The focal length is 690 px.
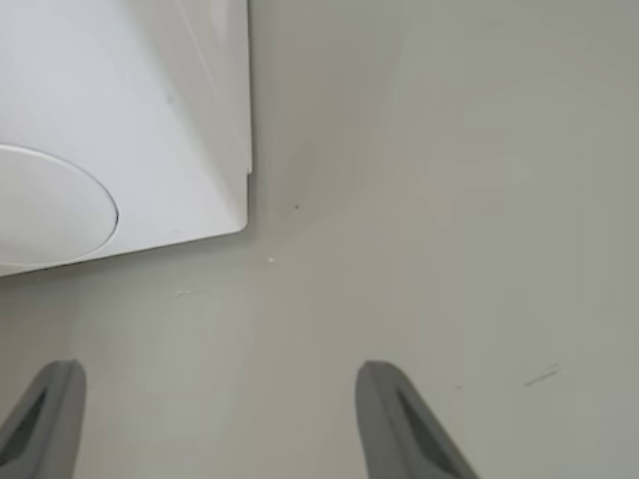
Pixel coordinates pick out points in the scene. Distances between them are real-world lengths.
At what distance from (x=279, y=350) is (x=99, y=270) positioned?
0.121 meters

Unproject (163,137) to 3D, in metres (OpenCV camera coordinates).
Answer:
(-0.066, -0.044, 0.282)

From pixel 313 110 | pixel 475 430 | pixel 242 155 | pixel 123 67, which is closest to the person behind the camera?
pixel 123 67

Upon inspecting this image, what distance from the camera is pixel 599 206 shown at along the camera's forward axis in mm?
343

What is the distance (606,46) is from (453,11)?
0.083m

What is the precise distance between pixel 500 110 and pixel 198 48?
0.543ft

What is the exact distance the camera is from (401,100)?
39.4 cm

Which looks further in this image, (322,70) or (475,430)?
(322,70)

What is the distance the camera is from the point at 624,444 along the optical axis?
29.5 centimetres

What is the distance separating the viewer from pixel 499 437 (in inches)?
11.99

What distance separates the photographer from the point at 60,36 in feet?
0.750

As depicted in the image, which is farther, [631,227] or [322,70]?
[322,70]

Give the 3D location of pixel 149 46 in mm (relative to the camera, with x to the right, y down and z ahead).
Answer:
(-61, -70, 241)

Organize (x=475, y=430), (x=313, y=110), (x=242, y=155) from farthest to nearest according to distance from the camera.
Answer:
(x=313, y=110)
(x=242, y=155)
(x=475, y=430)

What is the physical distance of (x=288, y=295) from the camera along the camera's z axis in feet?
1.160

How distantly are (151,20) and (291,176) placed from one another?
0.154 meters

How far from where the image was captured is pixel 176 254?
37.7cm

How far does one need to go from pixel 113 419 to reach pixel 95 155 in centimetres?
14.1

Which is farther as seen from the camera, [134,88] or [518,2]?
[518,2]

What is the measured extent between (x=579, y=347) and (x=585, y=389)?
0.061 ft

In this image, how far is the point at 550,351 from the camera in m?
0.317

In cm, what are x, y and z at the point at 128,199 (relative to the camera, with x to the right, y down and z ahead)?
(-9.2, -2.0, 32.1)

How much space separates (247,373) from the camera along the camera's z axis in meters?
0.338
